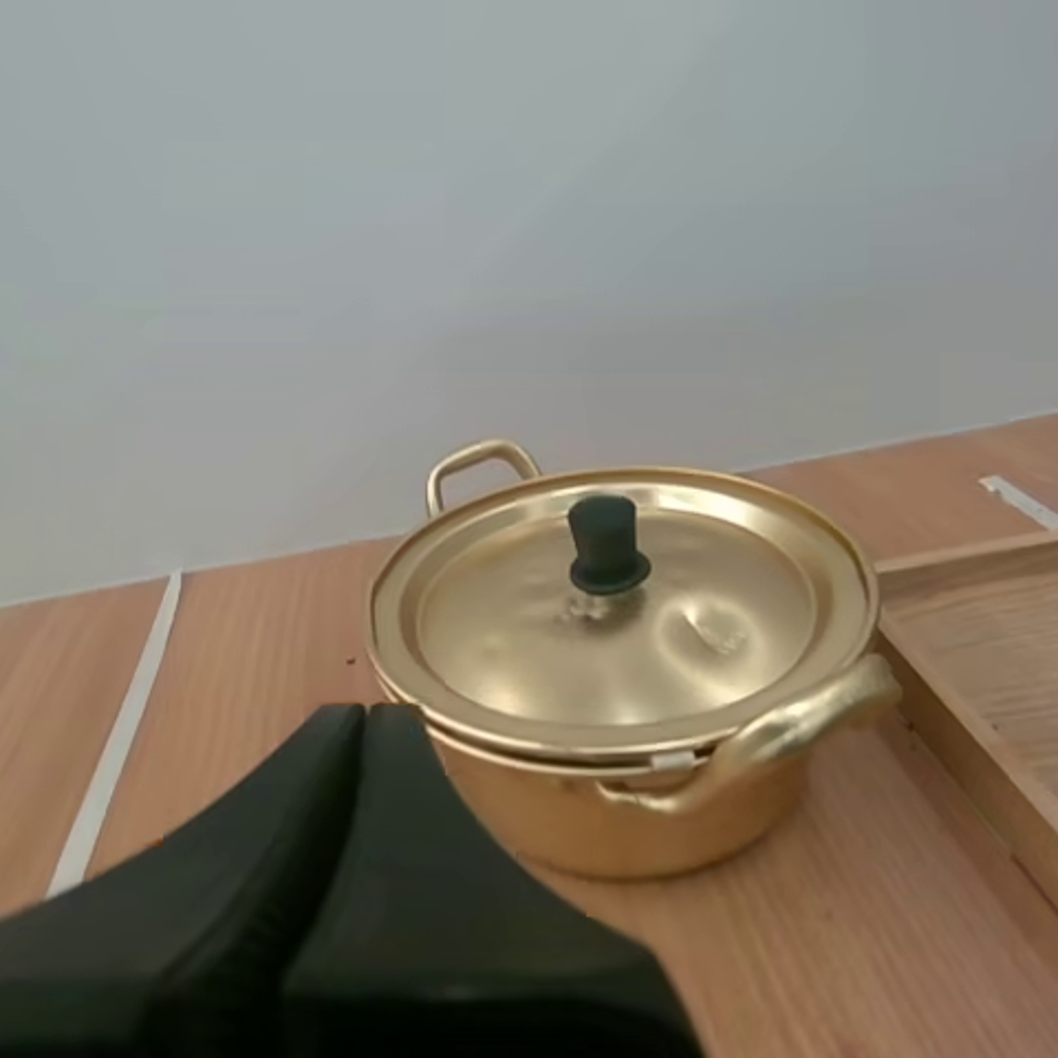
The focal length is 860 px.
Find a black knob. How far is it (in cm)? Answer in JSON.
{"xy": [605, 545], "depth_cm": 27.7}
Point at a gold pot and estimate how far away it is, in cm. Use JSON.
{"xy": [622, 686], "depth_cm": 25.0}
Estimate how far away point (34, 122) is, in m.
0.389
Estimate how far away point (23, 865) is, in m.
0.323
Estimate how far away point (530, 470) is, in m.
0.377
